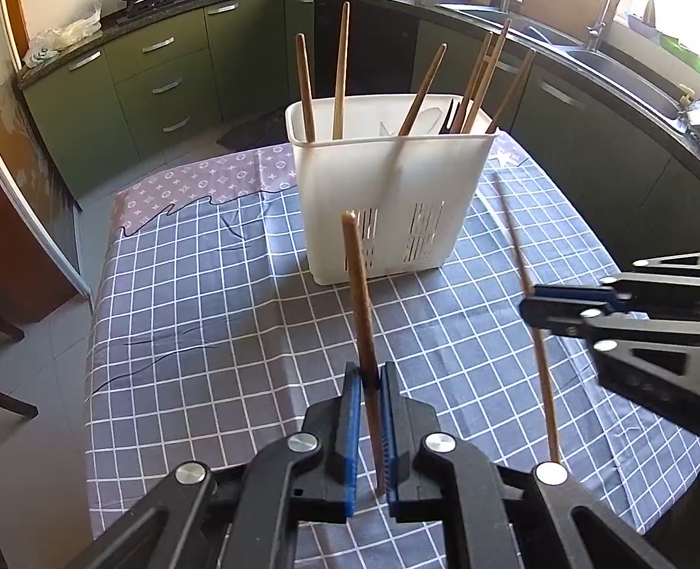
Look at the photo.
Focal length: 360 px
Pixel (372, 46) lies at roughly 1079mm from the camera.
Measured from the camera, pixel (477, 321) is 312mm away.
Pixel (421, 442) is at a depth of 79mm.
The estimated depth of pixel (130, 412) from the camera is 255mm.
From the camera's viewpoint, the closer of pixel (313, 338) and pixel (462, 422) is pixel (462, 422).
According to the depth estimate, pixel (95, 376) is 271mm from the camera.
